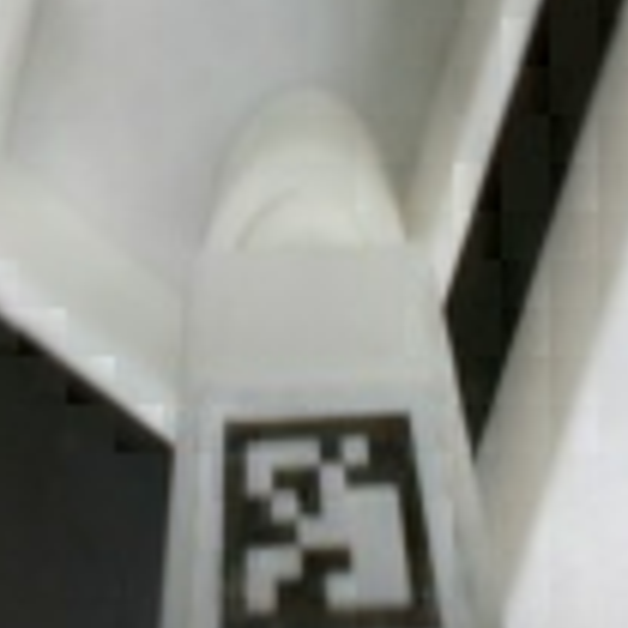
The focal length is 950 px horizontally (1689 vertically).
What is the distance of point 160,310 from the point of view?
160 millimetres

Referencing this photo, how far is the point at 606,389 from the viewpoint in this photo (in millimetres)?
136

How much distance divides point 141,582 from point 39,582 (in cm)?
1.9

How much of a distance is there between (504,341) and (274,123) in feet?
0.148

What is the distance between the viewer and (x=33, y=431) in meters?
0.168

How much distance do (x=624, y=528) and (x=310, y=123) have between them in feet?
0.190

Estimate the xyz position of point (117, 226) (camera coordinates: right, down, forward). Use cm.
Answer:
(-3.3, -0.8, 16.1)

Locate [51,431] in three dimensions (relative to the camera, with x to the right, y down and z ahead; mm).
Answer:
(-47, 12, 168)

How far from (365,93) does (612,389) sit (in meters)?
0.048

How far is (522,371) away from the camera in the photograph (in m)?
0.158

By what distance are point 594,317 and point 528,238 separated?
1.04 inches

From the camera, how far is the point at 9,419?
0.550ft

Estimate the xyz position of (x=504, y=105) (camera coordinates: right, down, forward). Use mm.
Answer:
(30, -19, 151)

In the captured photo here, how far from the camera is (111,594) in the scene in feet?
0.570

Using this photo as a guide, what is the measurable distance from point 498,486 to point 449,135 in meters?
0.033

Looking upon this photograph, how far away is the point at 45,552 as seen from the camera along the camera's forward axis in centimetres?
17.2

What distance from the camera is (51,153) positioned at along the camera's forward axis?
0.159m

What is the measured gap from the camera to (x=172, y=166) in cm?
15.9
